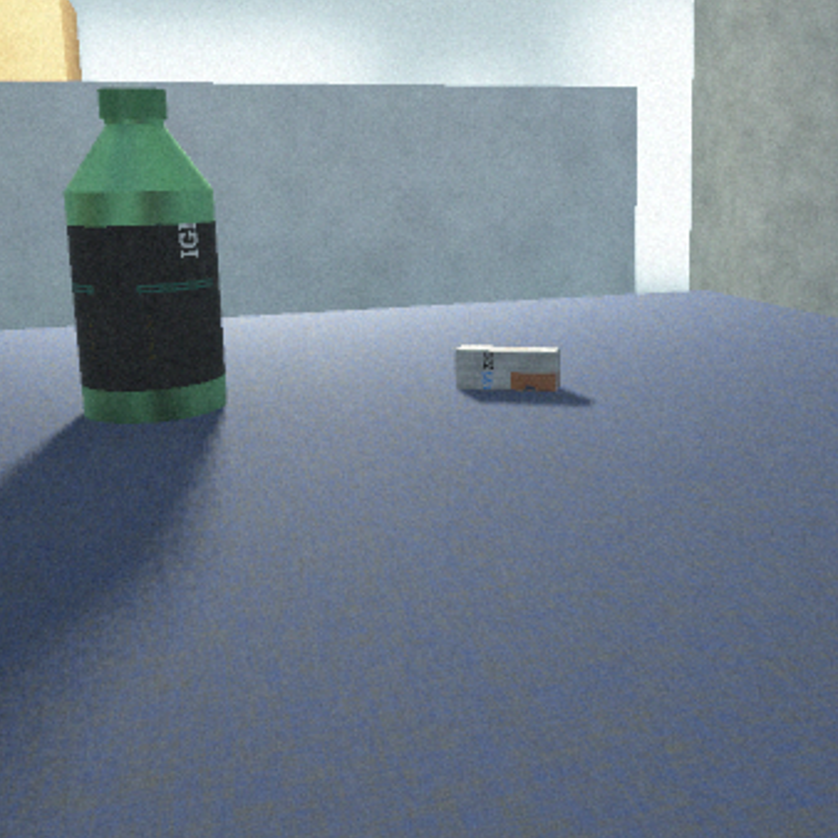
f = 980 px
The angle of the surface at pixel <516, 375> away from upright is 1 deg.
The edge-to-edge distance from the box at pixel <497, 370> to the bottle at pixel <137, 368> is 11.5 cm.
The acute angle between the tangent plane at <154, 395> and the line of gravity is 1 deg.
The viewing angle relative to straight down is 76 deg.
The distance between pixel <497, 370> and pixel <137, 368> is 17.3 cm.
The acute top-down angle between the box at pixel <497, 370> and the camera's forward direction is 72 deg.
